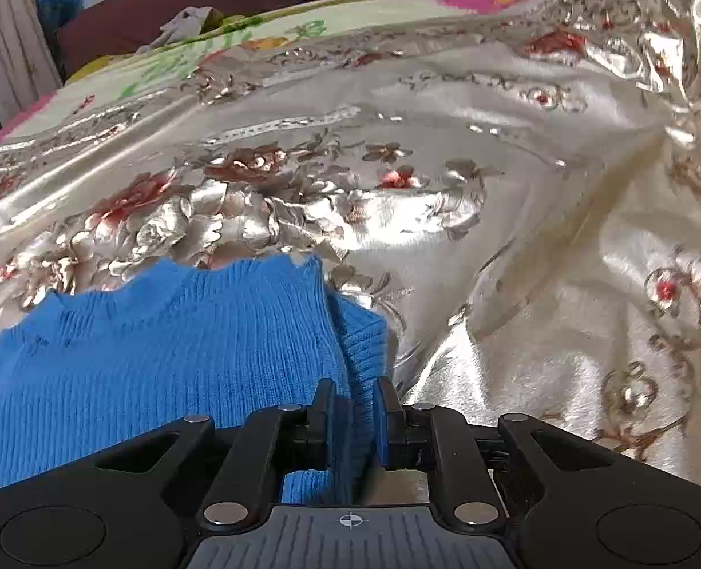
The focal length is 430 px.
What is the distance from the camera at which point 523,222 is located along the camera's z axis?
23.4 cm

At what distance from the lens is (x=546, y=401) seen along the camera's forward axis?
173mm

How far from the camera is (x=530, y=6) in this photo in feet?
1.987

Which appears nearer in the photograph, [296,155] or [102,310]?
[102,310]

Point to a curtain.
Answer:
(2, 5)

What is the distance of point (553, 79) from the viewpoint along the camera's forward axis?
0.401 meters

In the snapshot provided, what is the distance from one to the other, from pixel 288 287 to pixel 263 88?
41.7 cm

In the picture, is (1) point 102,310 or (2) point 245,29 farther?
(2) point 245,29

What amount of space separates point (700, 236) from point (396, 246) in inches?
8.97

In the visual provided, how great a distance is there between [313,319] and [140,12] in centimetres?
210.5

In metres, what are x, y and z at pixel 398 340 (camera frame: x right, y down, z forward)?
(0.025, 0.030, 0.225)

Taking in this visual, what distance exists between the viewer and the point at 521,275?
0.704 ft

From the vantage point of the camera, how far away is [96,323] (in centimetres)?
26.0

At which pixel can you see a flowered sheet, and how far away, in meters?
[249, 33], 0.849 meters

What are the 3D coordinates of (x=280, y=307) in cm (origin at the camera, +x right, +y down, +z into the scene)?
(-3.8, 1.2, 23.1)

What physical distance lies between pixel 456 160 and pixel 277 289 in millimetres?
182

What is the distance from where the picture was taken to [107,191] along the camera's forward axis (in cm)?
41.8

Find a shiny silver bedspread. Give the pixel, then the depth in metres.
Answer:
(523, 210), 0.244 metres

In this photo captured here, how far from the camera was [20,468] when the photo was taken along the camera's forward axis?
0.572ft
